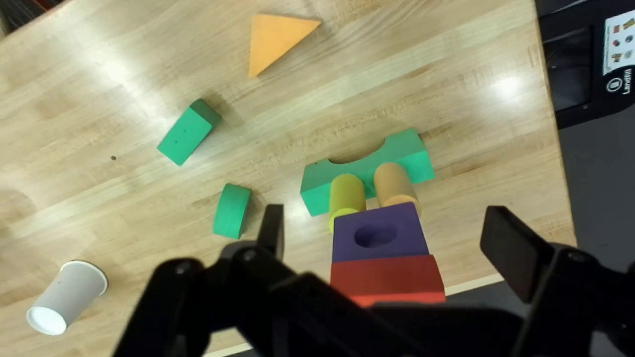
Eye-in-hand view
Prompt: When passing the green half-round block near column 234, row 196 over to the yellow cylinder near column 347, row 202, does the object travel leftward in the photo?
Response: no

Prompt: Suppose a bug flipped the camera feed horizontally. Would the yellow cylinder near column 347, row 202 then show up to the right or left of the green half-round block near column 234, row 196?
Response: left

